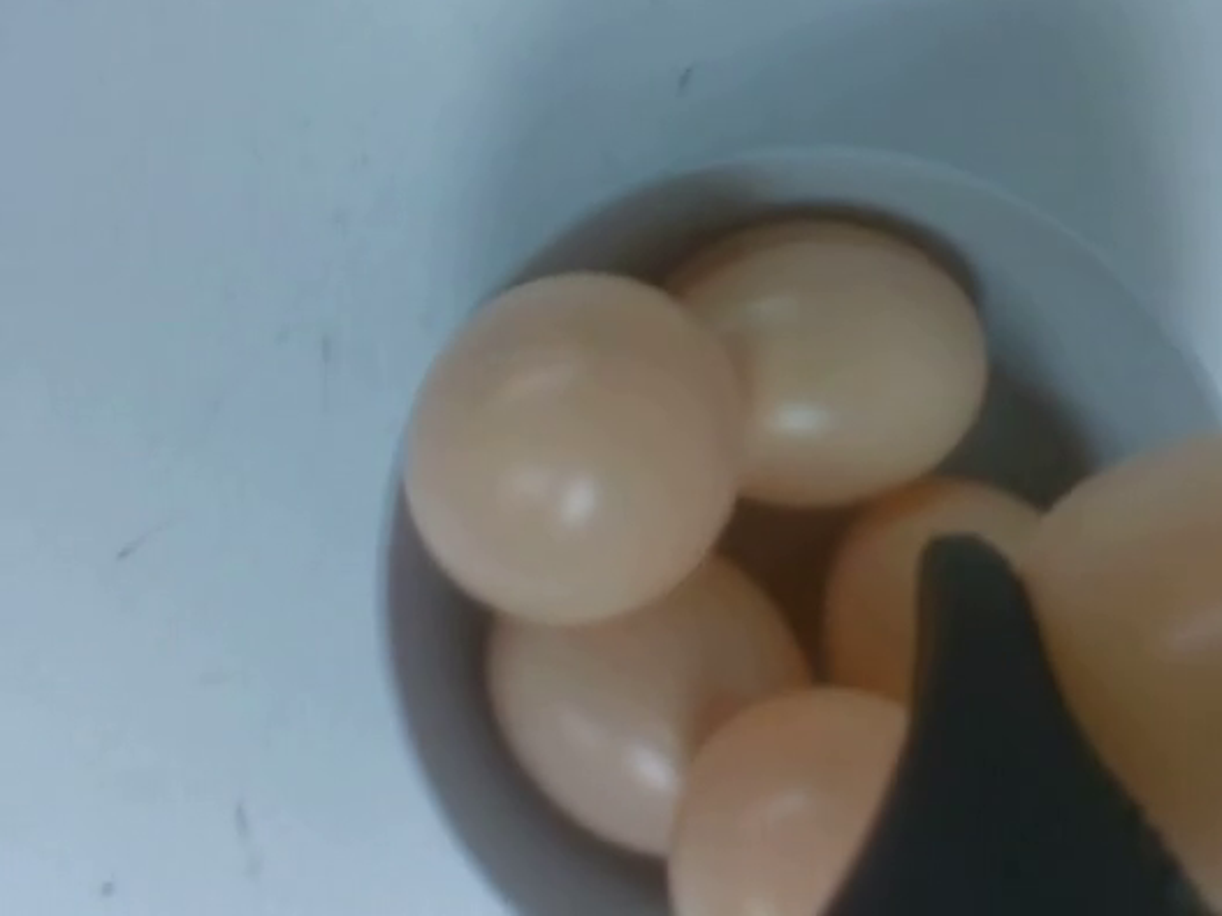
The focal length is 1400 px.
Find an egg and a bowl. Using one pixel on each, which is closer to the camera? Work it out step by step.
Egg: pixel (573, 434), depth ≈ 16.1 cm
Bowl: pixel (1063, 427), depth ≈ 22.8 cm
Comparison: 16.1 < 22.8
Closer: egg
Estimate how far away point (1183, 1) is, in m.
0.244
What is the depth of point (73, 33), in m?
0.240
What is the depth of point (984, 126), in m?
0.243
